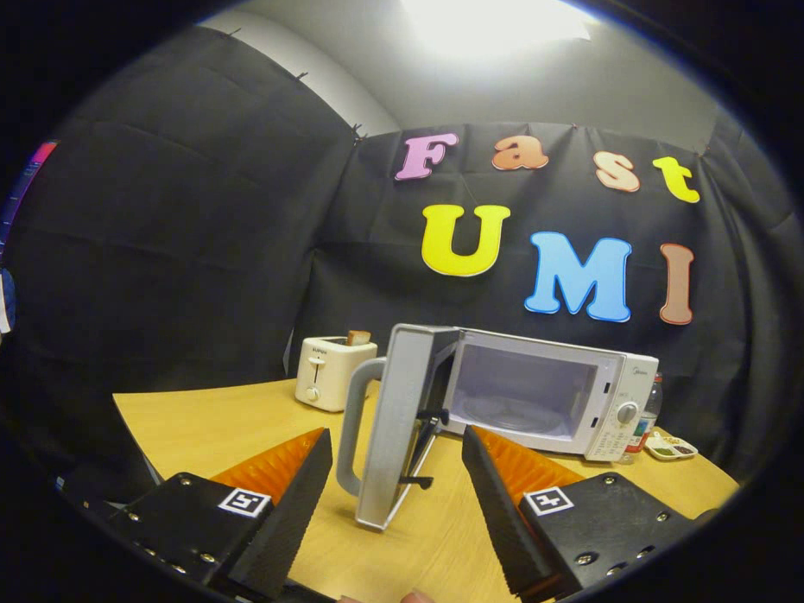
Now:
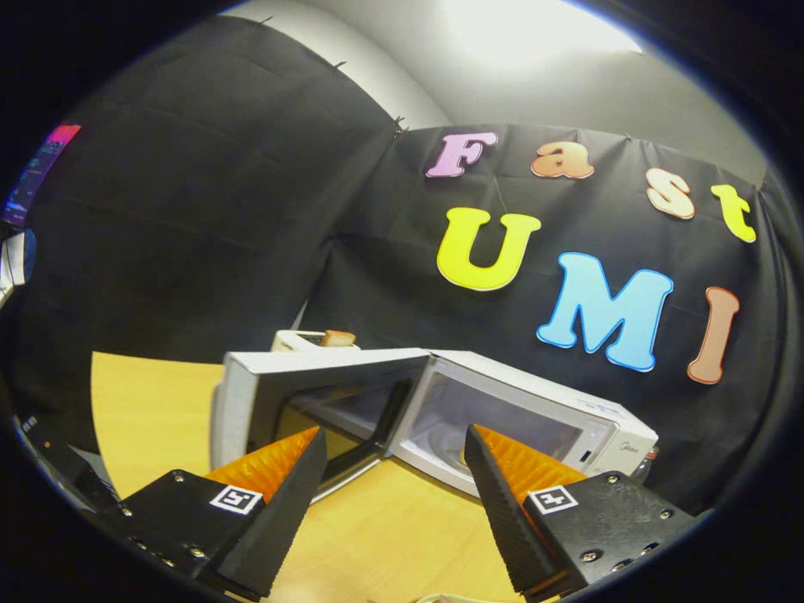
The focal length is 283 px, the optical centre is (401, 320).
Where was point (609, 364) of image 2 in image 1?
[592, 320]
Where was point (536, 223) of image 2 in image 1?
[506, 211]
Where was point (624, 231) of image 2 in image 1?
[582, 208]
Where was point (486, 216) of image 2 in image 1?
[460, 210]
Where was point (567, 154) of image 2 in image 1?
[523, 147]
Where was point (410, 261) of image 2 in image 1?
[395, 259]
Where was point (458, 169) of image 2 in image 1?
[426, 170]
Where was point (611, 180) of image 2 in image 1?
[564, 166]
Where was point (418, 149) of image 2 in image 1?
[382, 155]
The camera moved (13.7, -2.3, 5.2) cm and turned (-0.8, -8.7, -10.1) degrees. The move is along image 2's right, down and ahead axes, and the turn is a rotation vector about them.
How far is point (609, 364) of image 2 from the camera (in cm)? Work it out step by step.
Match in image 1: (592, 320)
Lens distortion: too large to triangulate
Estimated depth ≈ 51.9 cm
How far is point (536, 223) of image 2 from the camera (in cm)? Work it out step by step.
Match in image 1: (506, 211)
Lens distortion: too large to triangulate
Estimated depth ≈ 68.7 cm
